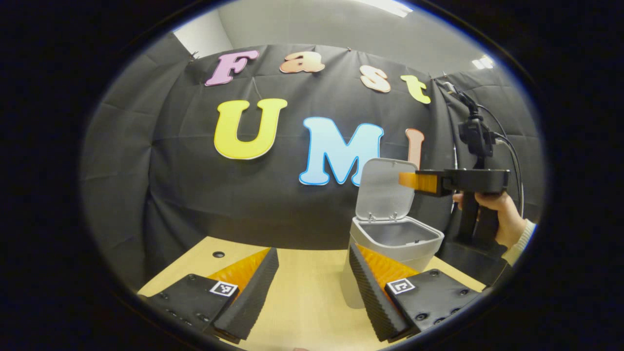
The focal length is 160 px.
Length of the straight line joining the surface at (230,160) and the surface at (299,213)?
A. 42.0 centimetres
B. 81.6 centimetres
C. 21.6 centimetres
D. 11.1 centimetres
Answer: A.
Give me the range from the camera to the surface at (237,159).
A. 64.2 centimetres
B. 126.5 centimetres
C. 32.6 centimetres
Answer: A.
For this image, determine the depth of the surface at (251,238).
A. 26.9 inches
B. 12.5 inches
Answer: A.
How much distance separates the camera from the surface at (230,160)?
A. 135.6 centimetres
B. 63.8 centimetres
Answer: B.
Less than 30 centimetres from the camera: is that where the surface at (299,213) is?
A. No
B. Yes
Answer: A.
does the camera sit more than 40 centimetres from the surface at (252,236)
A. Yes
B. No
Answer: A.
